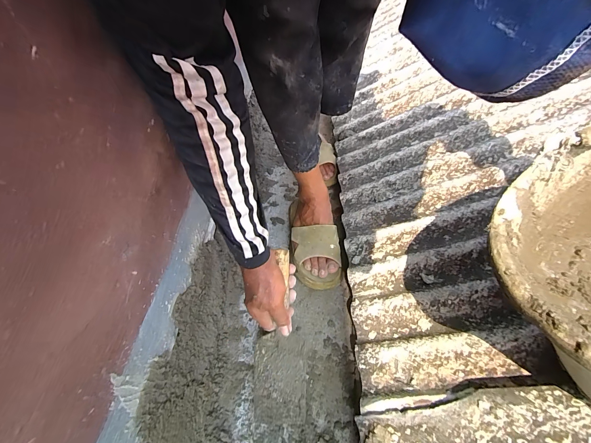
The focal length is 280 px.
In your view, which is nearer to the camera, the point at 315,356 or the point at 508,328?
the point at 508,328

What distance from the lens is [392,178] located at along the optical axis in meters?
0.648

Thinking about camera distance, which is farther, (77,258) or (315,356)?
(315,356)

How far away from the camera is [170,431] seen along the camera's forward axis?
1.244ft

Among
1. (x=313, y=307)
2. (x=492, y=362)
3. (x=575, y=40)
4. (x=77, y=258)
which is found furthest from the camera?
(x=313, y=307)

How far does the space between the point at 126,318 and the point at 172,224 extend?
14.4cm

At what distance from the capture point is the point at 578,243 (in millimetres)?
316

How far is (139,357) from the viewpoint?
32.4 centimetres

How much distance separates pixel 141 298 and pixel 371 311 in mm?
355

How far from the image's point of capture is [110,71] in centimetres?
25.8

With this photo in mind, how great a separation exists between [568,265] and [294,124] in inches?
17.30

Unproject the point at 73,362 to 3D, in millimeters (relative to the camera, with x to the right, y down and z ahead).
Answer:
(-180, 114, 226)

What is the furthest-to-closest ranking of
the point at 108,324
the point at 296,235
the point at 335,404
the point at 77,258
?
the point at 296,235
the point at 335,404
the point at 108,324
the point at 77,258

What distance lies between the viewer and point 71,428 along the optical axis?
0.741 feet

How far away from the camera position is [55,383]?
209mm

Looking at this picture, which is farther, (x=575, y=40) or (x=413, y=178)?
(x=413, y=178)

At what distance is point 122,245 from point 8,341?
12.1 centimetres

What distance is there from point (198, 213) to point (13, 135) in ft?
1.090

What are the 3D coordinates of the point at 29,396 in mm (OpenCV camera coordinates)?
(-182, 120, 190)

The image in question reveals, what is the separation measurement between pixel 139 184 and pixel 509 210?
1.244 ft

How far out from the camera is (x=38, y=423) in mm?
197

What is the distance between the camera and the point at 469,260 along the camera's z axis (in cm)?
46.4

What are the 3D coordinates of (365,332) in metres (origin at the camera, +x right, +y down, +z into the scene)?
(0.122, 0.193, 0.483)
